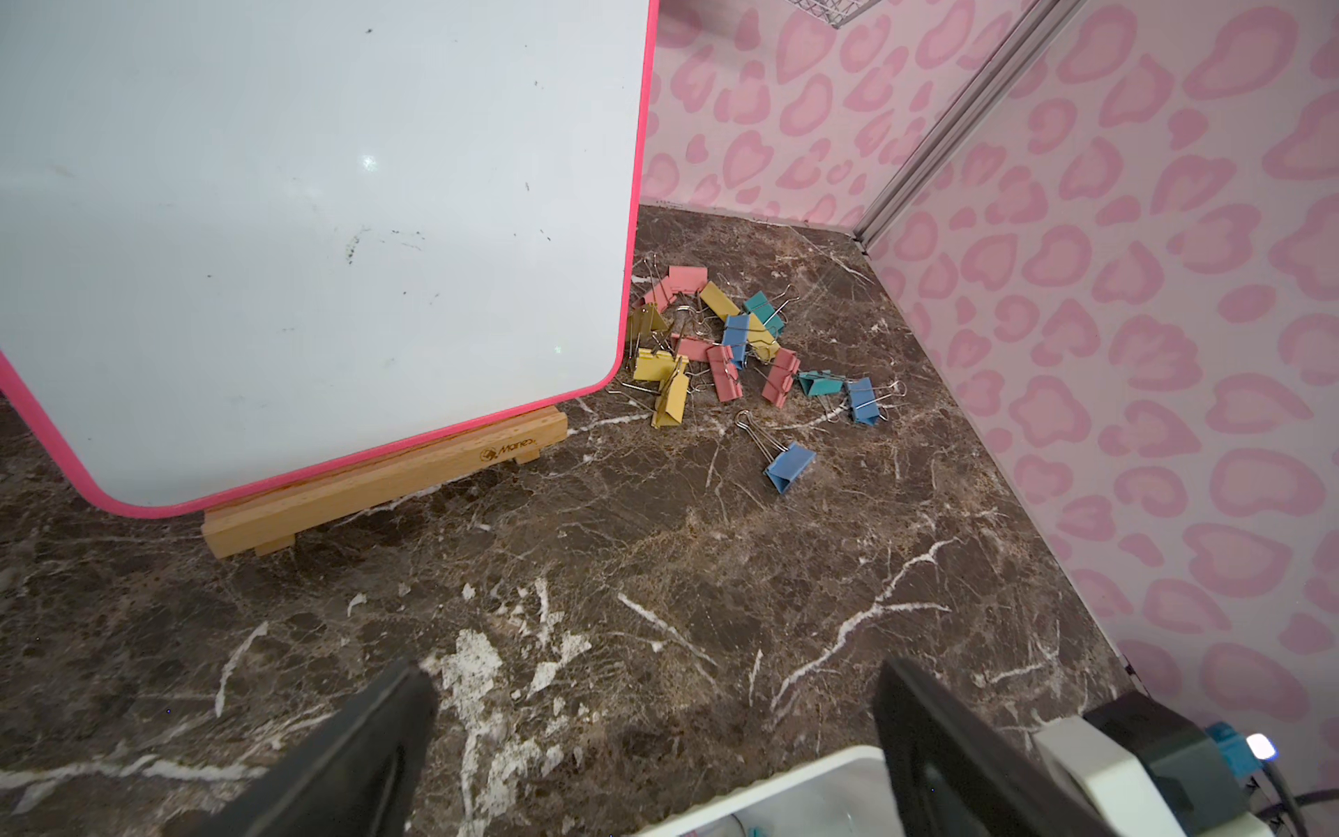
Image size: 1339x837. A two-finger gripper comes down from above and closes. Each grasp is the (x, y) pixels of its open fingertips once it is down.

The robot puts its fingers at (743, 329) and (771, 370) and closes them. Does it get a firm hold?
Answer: No

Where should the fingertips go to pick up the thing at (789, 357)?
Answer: [[756, 380], [798, 379]]

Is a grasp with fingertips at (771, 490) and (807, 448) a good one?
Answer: Yes

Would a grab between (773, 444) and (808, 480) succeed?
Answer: Yes

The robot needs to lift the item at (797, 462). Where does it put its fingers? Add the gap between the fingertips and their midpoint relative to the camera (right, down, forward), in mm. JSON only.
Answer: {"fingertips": [[770, 446], [803, 484]], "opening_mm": 45, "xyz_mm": [127, 44, 450]}

